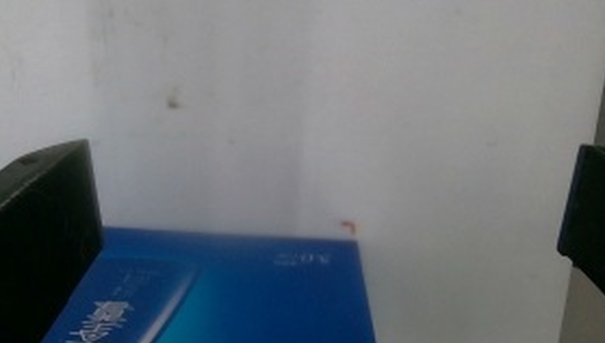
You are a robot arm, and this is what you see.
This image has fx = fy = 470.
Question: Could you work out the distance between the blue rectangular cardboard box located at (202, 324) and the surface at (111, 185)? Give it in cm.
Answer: Roughly 13.2 cm

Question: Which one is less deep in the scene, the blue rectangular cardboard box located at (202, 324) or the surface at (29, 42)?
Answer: The blue rectangular cardboard box located at (202, 324)

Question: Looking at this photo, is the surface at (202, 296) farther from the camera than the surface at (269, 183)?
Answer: No

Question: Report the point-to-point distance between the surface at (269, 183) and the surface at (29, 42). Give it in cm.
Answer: Roughly 17.3 cm

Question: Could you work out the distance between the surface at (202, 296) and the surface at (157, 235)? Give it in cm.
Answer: Roughly 8.3 cm

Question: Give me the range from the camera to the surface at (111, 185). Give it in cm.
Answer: Roughly 30.5 cm

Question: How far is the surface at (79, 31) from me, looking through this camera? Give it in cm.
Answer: Roughly 27.5 cm

